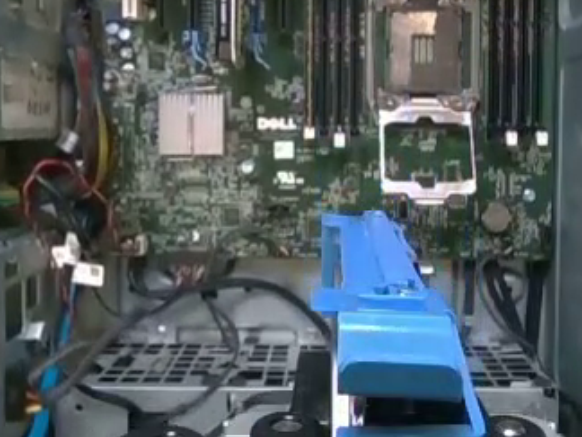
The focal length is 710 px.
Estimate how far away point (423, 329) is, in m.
0.123
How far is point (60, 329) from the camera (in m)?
0.433
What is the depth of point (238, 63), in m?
0.443
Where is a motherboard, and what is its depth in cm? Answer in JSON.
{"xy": [324, 8], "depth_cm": 49.1}
